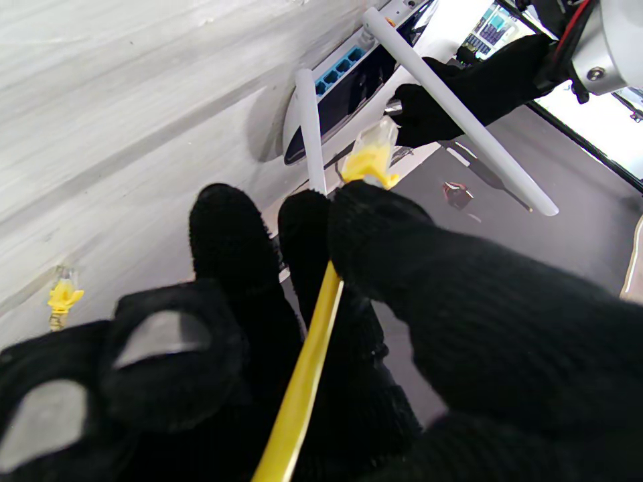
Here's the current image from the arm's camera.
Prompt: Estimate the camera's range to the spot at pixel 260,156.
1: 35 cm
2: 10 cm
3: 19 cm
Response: 1

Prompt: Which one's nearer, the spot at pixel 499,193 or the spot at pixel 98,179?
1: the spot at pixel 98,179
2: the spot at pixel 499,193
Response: 1

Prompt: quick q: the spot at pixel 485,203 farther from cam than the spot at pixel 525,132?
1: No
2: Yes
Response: 1

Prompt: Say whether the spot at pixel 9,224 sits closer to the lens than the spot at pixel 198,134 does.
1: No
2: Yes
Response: 2

